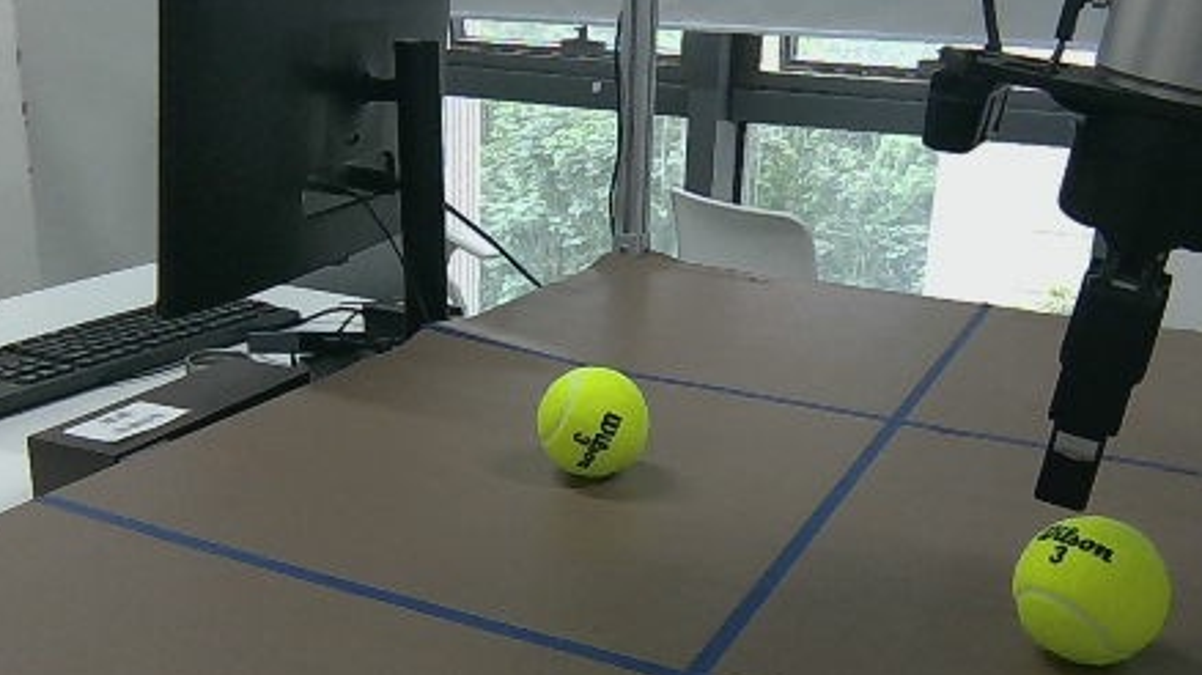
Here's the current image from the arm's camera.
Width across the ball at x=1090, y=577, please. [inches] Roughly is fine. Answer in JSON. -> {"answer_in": 3}
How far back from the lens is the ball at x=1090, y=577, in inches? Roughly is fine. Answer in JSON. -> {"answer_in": 22}
